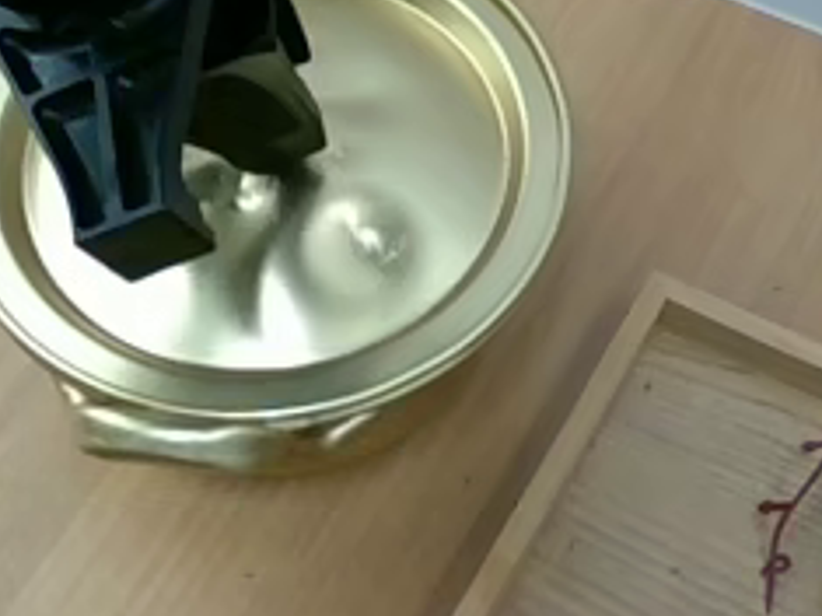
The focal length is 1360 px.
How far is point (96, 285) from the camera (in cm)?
35.9
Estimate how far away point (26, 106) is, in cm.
26.3
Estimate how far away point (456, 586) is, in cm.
39.3
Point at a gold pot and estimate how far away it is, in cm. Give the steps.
Pixel: (288, 351)
Endpoints: (20, 336), (548, 62)
Span in pixels = sqrt((548 - 20)**2 + (336 - 62)**2) = 595 px
Physical span ~ 16.8 cm
Depth = focal length * physical span / span in pixels = 1360 * 16.8 / 595 = 38.4 cm
